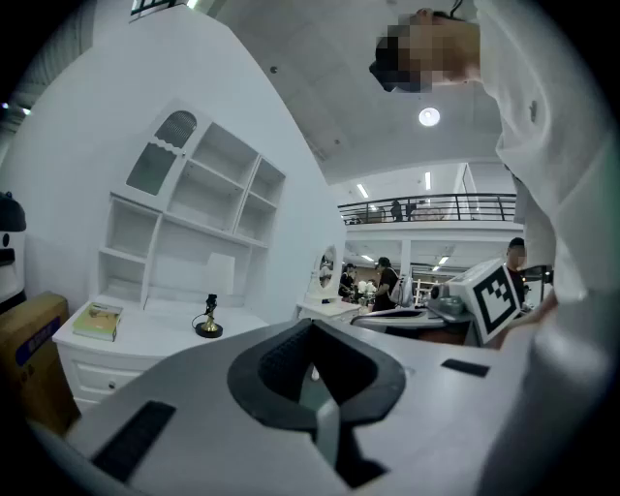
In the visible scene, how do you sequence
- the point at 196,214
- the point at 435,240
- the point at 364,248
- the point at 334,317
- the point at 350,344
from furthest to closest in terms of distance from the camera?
1. the point at 364,248
2. the point at 435,240
3. the point at 334,317
4. the point at 196,214
5. the point at 350,344

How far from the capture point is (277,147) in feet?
4.58

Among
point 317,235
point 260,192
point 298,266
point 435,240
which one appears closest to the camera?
point 260,192

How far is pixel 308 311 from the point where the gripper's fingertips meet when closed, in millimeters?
1678

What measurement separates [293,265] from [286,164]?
116.7 cm

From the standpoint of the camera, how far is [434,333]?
107 millimetres

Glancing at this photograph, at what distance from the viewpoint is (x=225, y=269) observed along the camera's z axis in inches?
23.54

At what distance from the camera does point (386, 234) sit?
13.900ft

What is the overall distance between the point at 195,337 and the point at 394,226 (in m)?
4.87

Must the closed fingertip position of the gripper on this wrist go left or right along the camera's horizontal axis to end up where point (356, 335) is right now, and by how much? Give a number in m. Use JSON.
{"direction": "right", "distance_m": 0.019}

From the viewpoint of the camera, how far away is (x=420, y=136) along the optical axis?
3264 mm

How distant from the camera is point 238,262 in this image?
114.0cm

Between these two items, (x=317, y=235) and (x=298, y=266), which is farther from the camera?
(x=317, y=235)

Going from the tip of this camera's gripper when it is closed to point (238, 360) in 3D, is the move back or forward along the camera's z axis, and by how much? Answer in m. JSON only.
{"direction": "back", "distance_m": 0.062}

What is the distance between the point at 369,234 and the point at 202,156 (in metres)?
4.67

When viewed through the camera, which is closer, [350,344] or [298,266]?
[350,344]

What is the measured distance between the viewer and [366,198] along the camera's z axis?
5.46 metres

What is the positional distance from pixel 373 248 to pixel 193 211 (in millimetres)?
5162

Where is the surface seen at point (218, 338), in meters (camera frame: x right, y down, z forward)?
(-0.425, 0.433, 0.553)

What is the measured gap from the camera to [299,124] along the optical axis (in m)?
4.04

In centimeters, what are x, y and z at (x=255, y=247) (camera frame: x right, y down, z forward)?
(-46.1, 1.1, 120.1)

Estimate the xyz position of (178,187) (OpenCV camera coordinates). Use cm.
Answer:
(-87.6, -39.6, 74.8)

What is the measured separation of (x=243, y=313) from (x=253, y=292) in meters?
0.18

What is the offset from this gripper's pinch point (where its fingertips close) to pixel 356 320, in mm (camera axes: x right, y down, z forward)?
(48, 35, 50)

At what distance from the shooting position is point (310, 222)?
189.7cm

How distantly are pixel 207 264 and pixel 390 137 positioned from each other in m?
5.87

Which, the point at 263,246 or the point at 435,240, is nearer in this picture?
the point at 263,246
